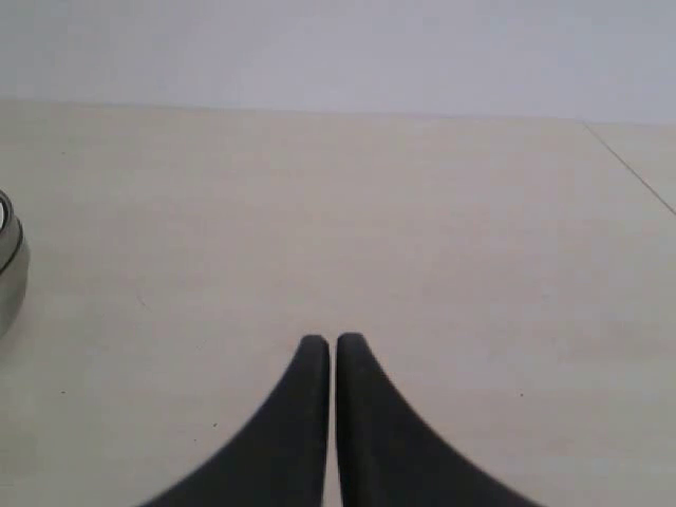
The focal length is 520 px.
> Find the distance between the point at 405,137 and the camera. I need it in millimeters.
Its depth is about 615 mm.
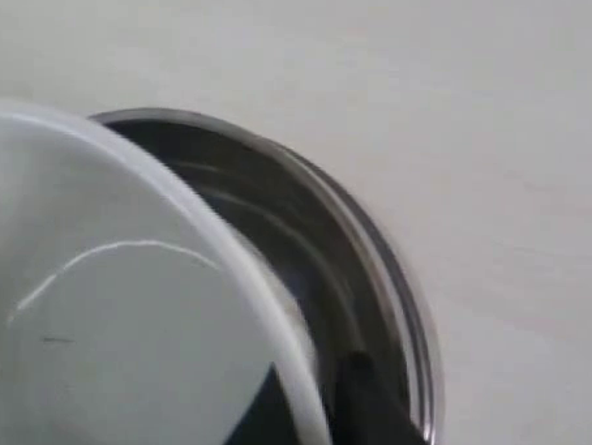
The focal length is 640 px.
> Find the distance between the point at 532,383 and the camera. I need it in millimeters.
Its depth is about 185 mm.
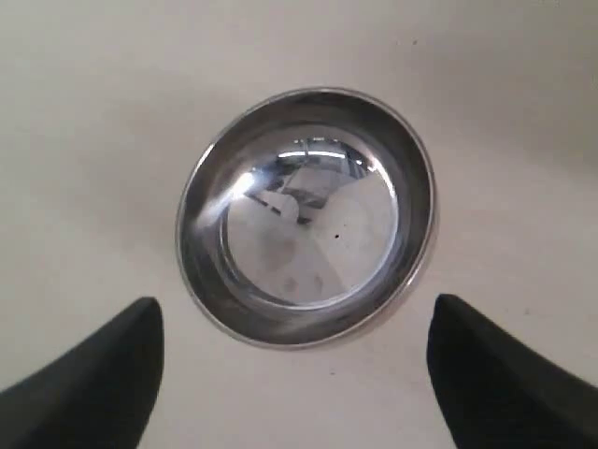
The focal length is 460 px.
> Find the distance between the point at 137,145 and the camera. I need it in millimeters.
Its depth is about 389 mm.
